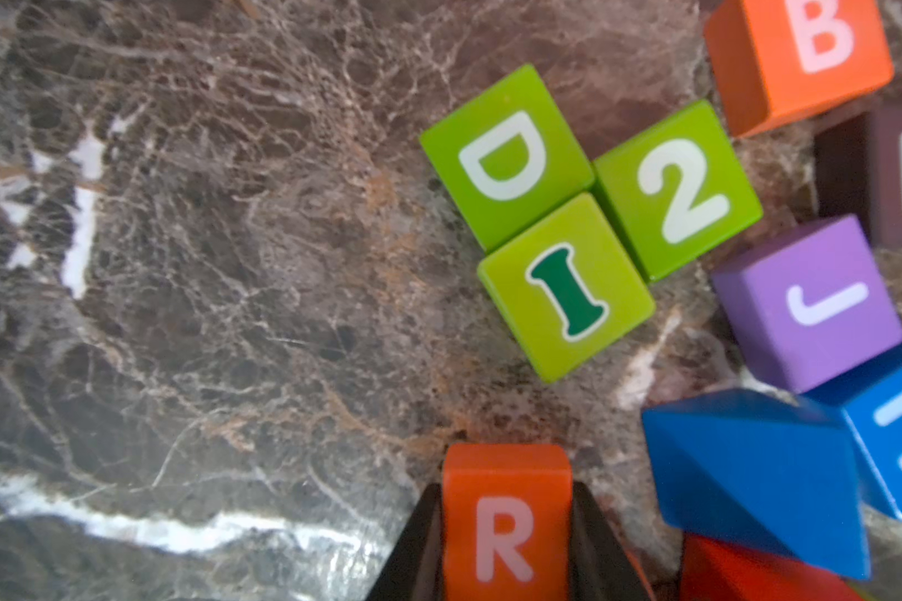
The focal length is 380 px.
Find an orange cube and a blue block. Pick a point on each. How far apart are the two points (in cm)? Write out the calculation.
Orange cube: at (794, 33), depth: about 8.4 cm
Blue block: at (753, 461), depth: about 8.2 cm
Difference across the image: about 9.0 cm
Depth difference = 8.4 - 8.2 = 0.2 cm
Total distance = sqrt(difference across the image^2 + depth difference^2) = sqrt(9.0^2 + 0.2^2) = 9.0 cm
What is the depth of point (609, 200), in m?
0.084
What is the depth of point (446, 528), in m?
0.083
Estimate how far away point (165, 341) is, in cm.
9.6
